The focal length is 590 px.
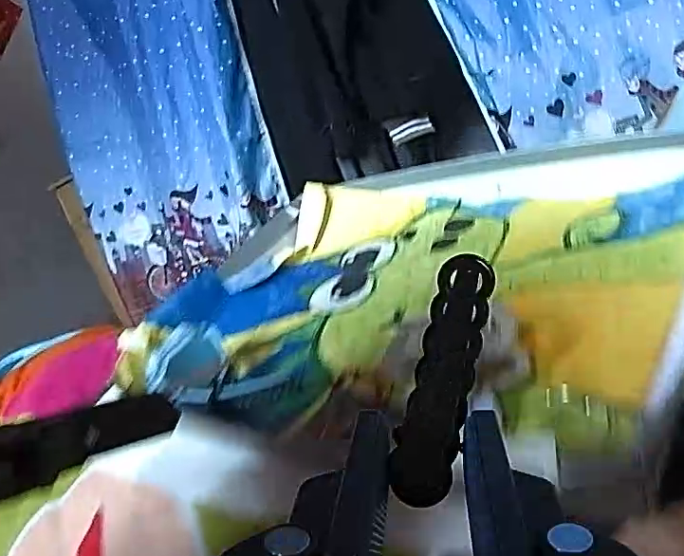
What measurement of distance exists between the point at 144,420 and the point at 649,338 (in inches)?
8.38

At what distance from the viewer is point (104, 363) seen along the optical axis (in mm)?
666

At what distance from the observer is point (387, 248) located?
16.80 inches

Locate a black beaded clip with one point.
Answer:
[448,368]

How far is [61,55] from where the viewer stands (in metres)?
1.253

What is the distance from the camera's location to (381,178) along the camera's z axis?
0.468 metres

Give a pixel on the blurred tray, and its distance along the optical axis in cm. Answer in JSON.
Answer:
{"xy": [509, 169], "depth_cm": 39.2}

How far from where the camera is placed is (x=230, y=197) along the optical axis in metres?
1.184

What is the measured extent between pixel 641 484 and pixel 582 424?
0.192 ft

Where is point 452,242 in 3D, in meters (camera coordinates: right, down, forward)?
(0.074, -0.024, 0.391)

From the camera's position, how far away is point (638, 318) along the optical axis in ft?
0.800

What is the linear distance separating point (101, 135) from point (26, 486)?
1322 millimetres

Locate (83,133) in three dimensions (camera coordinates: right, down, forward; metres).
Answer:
(-0.645, -0.350, 1.313)

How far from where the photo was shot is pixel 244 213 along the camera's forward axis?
3.838 feet

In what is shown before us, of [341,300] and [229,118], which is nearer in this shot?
[341,300]

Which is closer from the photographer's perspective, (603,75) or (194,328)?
(194,328)

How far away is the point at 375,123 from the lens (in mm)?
1072

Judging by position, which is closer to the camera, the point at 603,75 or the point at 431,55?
the point at 603,75

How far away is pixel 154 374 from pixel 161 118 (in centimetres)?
96.6
